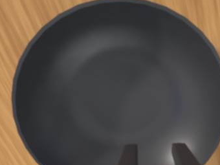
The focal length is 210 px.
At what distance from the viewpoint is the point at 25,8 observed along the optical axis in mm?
209

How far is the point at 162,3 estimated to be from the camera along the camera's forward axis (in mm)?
195

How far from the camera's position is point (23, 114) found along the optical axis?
0.625 ft

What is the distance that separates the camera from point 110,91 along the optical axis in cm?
21.6

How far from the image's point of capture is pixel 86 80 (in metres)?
0.215

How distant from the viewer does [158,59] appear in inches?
7.87

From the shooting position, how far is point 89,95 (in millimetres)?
220

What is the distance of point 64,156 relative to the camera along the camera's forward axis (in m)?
0.212

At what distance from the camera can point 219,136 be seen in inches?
6.82
